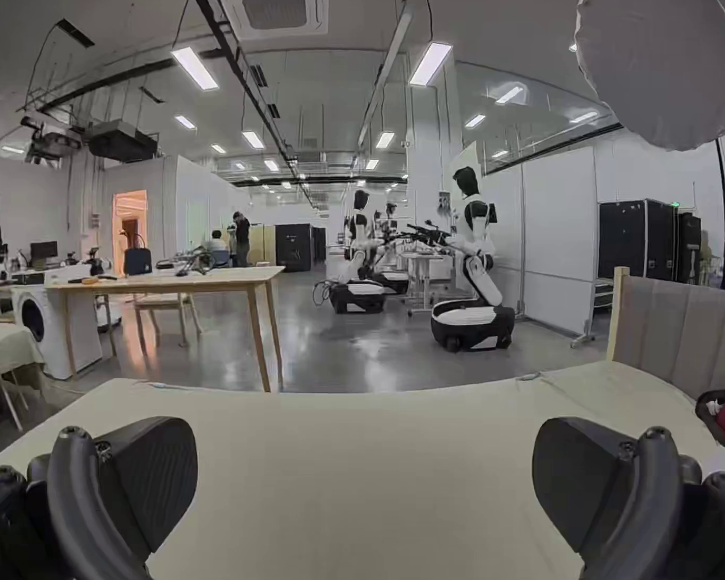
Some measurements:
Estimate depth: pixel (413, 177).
Close to 222.9 in.

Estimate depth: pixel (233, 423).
Close to 28.6 in.

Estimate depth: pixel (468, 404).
Close to 32.1 in.

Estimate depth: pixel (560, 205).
Close to 95.7 in.

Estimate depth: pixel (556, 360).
Close to 78.9 in.

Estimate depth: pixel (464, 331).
Close to 91.3 in.

